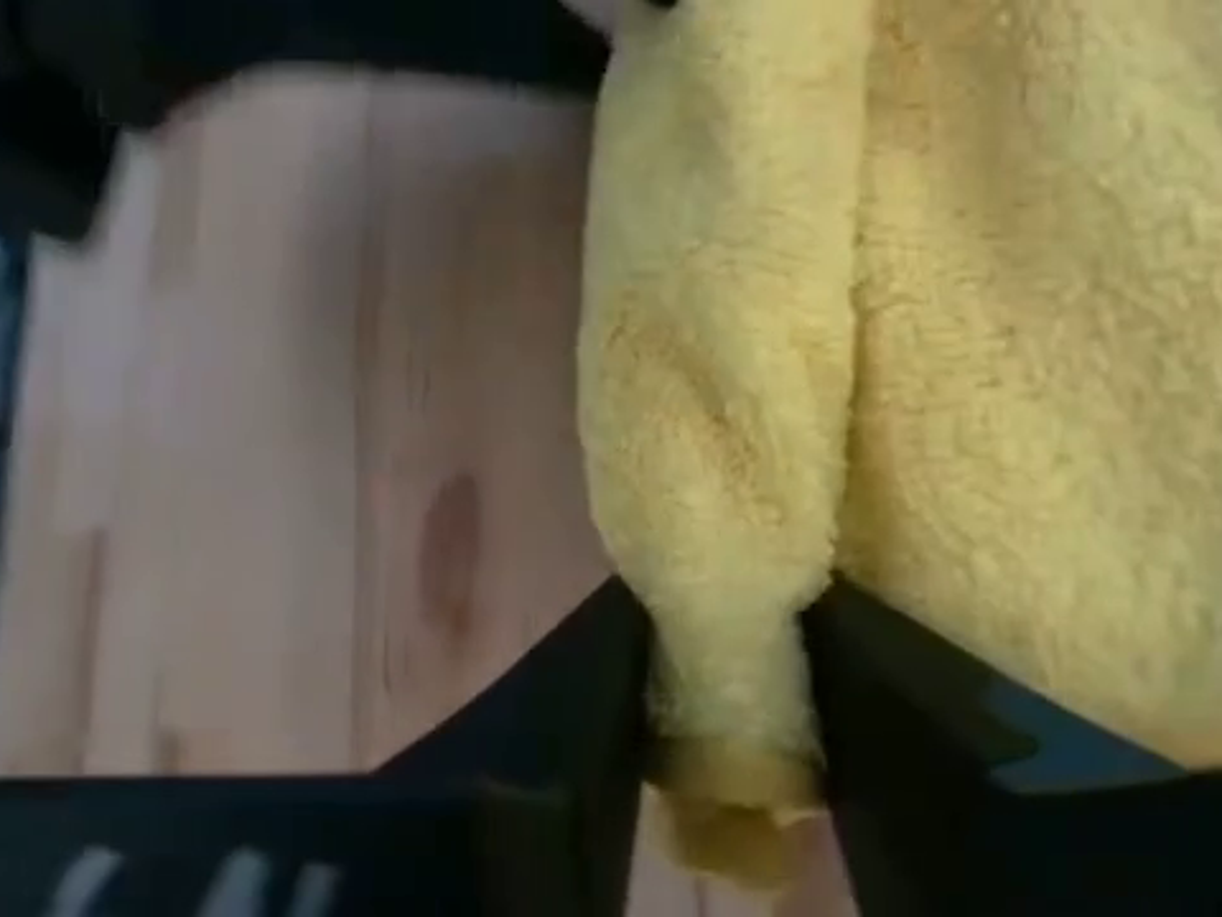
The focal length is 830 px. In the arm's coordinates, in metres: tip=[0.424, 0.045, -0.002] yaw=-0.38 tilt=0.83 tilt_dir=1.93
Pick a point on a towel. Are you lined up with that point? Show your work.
Towel: at (1149, 357)
Spot straight below the gripper: (747, 604)
Offset right in the image: about 0.051 m
Offset up in the image: about 0.024 m
Image right, in the arm's axes = (cos(yaw), sin(yaw)) = (cos(-0.38), sin(-0.38)) = (0.929, -0.371)
Image up, in the arm's axes = (-sin(yaw), cos(yaw)) = (0.371, 0.929)
Move = offset right * image right + offset up * image up = 0.051 * (0.929, -0.371) + 0.024 * (0.371, 0.929) = (0.056, 0.003) m
New position = tip + move = (0.424, 0.045) + (0.056, 0.003) = (0.480, 0.048) m
Length of the move = sqrt(0.056^2 + 0.003^2) = 0.056 m
Lined up (within 0.02 m)? 0.056 >= 0.02, so no
